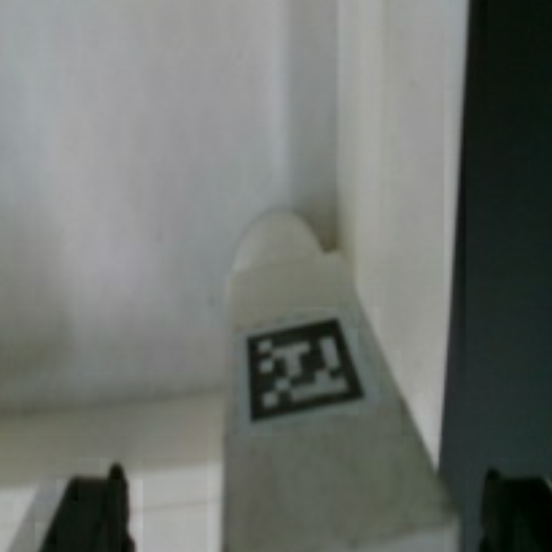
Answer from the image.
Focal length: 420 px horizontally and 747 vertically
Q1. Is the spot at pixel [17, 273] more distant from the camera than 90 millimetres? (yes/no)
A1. Yes.

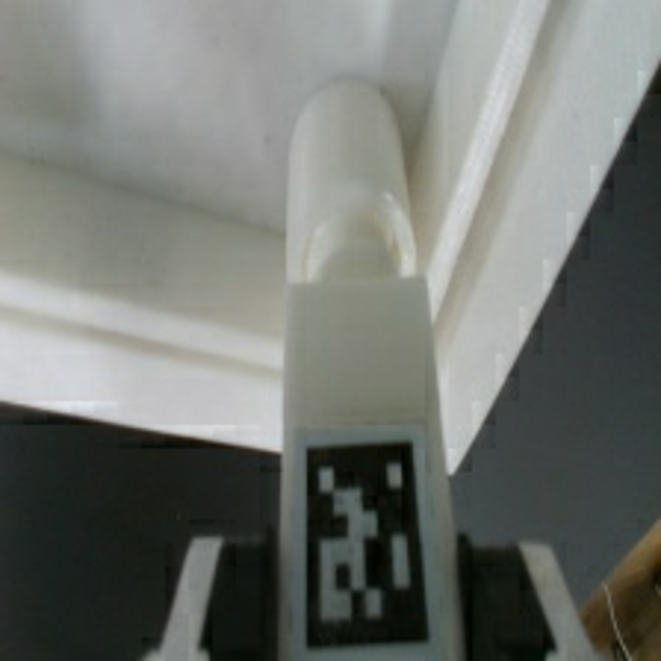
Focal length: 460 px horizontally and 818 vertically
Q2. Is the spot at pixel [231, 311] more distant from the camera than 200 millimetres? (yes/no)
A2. No.

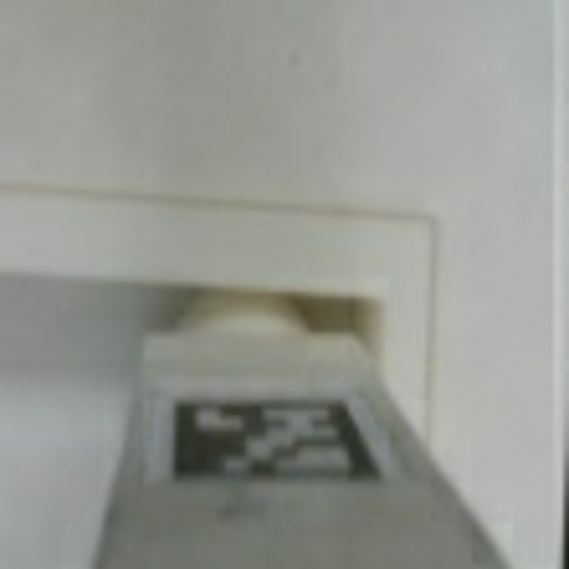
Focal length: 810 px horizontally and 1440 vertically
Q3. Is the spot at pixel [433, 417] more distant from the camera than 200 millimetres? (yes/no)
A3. No.

